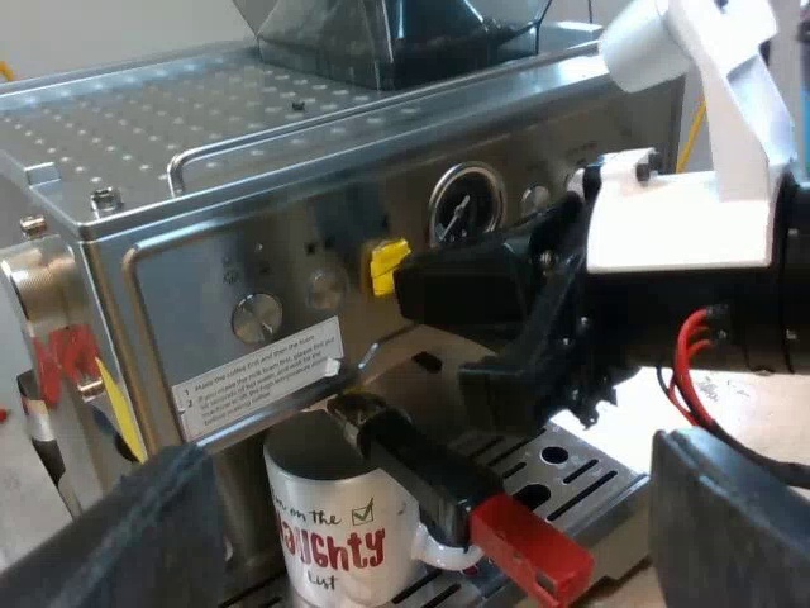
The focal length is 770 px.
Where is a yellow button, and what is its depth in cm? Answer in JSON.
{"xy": [386, 264], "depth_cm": 30.5}
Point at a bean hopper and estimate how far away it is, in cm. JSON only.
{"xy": [380, 38], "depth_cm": 35.1}
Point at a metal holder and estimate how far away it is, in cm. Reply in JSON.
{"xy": [358, 412], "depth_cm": 35.8}
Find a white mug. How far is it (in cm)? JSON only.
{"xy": [330, 533], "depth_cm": 40.2}
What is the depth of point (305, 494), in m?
0.392
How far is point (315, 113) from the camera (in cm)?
32.4
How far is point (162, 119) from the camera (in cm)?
33.2
